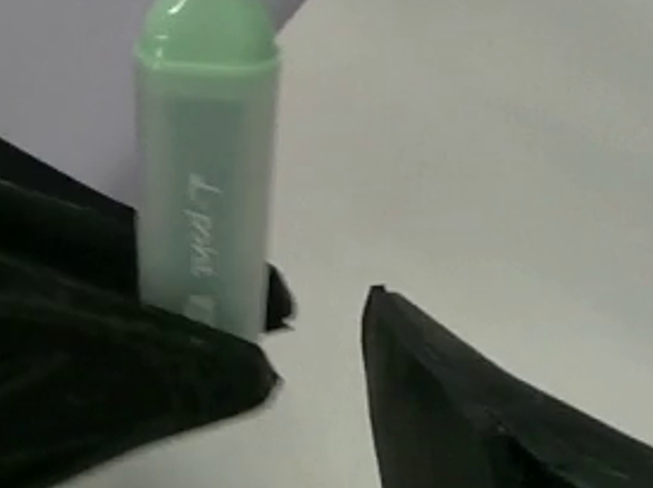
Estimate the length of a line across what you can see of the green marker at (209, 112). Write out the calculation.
True size ≈ 2.2 cm
Edges: (140, 108), (276, 116)
Apparent size = √((276 − 140)² + (116 − 108)²) = 136 px
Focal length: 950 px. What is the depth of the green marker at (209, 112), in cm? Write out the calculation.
Depth = focal length × true size / apparent size = 950 × 2.2 / 136 = 15.4 cm
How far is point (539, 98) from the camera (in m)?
0.469
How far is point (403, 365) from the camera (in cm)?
12.2
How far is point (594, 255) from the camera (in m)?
0.408
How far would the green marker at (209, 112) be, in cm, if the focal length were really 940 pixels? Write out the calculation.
Depth = focal length × true size / apparent size = 940 × 2.2 / 136 = 15.2 cm
